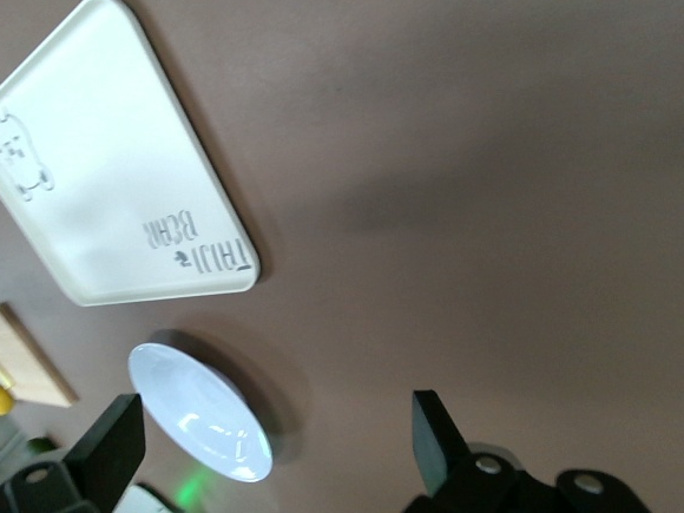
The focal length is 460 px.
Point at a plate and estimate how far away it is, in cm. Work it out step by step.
Pixel: (208, 419)
Edges: (137, 348), (266, 477)
Size in the image = sqrt((266 - 137)^2 + (477 - 348)^2) = 182 px
Physical size: about 21.5 cm
Distance = focal length * physical size / size in the image = 460 * 21.5 / 182 = 54.3 cm
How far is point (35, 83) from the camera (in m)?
0.440
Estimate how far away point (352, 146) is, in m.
0.300
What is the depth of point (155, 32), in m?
0.339
